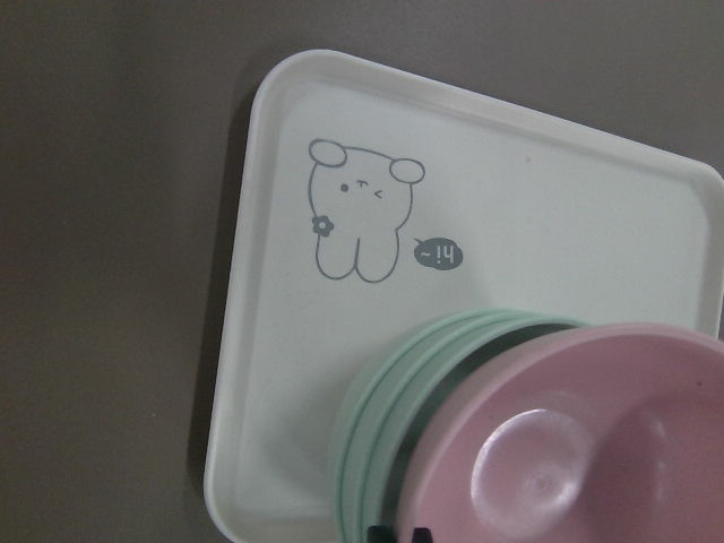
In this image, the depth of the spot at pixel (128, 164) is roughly 21.2 centimeters.
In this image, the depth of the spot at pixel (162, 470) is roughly 22.2 centimeters.
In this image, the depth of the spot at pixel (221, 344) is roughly 22.8 centimeters.
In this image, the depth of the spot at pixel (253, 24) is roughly 22.8 centimeters.
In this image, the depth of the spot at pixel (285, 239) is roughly 23.7 centimeters.
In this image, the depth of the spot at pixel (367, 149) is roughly 24.9 centimeters.
